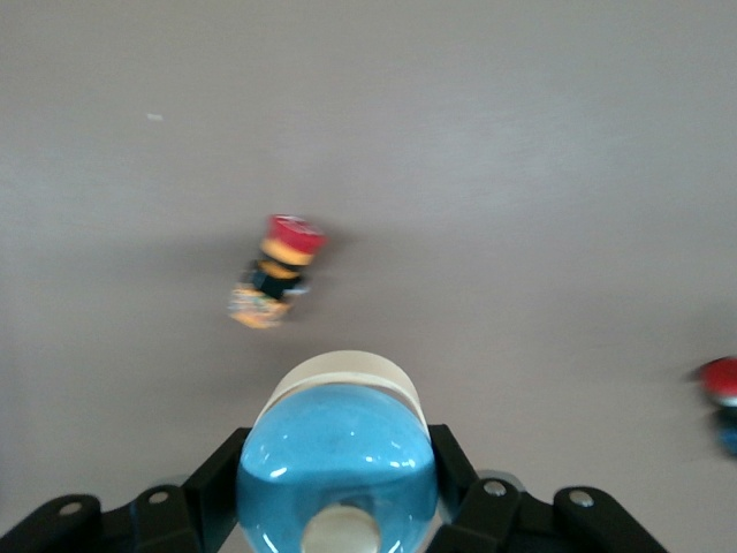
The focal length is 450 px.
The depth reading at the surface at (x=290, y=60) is 30.6 centimetres.
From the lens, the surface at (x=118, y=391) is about 35.3 centimetres away.
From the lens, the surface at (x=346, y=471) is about 10.8 centimetres away.
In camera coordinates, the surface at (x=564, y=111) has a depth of 30.4 centimetres.
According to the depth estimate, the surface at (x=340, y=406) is 11.8 centimetres from the camera.
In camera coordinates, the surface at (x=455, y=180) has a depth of 31.5 centimetres.
